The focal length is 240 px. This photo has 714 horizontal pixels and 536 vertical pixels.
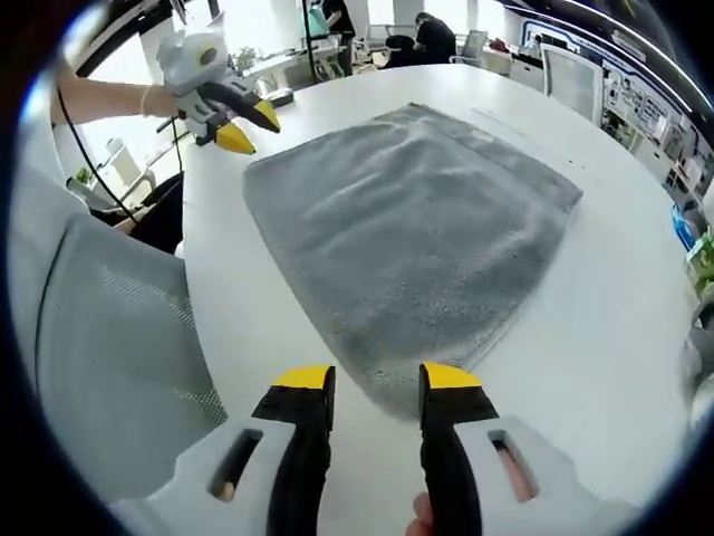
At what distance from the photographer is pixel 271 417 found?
6.2 cm

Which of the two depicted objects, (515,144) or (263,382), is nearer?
(263,382)

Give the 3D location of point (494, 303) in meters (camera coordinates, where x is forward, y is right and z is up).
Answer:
(0.165, 0.097, -0.033)

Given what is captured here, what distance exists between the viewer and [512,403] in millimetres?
124

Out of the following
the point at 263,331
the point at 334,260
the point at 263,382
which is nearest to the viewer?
the point at 263,382

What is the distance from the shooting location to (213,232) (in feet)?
0.795

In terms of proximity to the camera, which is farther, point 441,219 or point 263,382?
point 441,219

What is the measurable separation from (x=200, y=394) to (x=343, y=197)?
240 millimetres

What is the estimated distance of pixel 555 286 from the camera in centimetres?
16.8

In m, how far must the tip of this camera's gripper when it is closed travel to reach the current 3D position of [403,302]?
0.055

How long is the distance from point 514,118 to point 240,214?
54.9 cm

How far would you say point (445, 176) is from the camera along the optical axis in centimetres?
24.8

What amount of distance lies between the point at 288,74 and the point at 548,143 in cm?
284.9

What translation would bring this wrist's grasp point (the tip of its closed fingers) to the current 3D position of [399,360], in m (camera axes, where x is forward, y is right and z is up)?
(0.025, 0.009, -0.013)

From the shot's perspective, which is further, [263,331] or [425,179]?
[425,179]

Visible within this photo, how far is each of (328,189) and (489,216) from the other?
0.569 ft

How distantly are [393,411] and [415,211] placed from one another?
0.173m

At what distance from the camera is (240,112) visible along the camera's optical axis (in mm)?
209

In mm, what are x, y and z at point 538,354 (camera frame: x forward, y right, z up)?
(140, 132, -73)

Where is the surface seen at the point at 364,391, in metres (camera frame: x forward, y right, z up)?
(0.144, -0.004, -0.089)

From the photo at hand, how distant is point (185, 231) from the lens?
0.831 feet

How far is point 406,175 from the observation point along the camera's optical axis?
0.828 feet

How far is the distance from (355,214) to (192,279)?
7.69 inches

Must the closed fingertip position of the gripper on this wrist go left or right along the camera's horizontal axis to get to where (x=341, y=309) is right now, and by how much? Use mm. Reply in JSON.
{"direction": "left", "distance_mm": 33}

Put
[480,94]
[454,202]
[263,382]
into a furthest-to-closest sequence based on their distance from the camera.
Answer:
[480,94], [454,202], [263,382]

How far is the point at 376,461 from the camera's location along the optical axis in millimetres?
115

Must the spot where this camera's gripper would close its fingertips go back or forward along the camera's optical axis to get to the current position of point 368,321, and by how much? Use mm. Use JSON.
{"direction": "forward", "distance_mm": 42}
